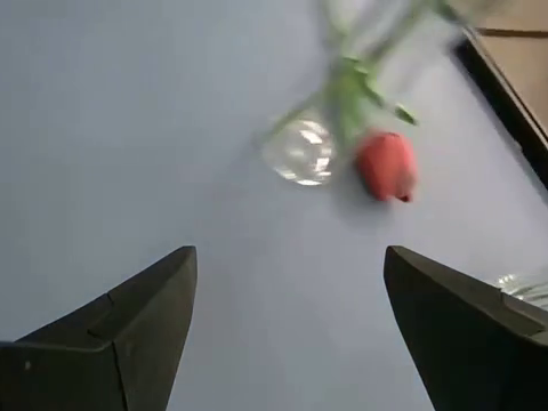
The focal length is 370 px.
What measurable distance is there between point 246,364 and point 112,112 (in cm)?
15.3

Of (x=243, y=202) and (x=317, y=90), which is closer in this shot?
(x=243, y=202)

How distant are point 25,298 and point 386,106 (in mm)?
272

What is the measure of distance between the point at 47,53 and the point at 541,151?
39.5cm

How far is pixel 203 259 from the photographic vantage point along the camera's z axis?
0.192 m

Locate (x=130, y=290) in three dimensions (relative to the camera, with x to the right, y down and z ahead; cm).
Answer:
(-2.9, 1.7, 7.5)

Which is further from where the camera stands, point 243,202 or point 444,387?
point 243,202

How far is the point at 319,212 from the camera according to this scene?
233 millimetres

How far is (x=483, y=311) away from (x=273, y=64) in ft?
0.790

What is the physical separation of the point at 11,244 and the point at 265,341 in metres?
0.126

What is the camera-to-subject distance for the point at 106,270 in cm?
17.2

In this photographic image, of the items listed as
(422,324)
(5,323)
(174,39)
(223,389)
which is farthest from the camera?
(174,39)

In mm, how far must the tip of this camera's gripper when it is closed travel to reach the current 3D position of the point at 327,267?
113

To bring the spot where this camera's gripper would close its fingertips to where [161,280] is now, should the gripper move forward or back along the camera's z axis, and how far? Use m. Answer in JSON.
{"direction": "back", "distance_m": 0.029}

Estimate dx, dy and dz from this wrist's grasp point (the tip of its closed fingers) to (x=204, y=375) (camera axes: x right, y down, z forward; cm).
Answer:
(-4.0, 6.1, 6.1)

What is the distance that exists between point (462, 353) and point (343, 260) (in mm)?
151

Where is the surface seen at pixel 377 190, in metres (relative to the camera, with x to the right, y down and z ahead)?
(0.067, -0.010, 0.243)

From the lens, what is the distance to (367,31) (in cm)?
33.5

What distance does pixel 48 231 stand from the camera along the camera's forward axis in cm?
16.9

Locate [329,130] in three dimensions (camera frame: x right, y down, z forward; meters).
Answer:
(0.039, -0.053, 0.264)

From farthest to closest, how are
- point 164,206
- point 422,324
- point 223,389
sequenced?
point 164,206, point 223,389, point 422,324

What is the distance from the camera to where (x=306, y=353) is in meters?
0.193

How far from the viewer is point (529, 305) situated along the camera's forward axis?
0.071 metres

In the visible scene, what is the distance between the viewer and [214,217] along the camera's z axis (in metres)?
0.204

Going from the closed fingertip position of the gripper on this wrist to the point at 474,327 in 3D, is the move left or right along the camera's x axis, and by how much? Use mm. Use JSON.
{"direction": "right", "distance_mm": 30}

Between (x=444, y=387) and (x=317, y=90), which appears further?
(x=317, y=90)

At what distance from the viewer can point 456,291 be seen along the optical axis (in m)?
0.077
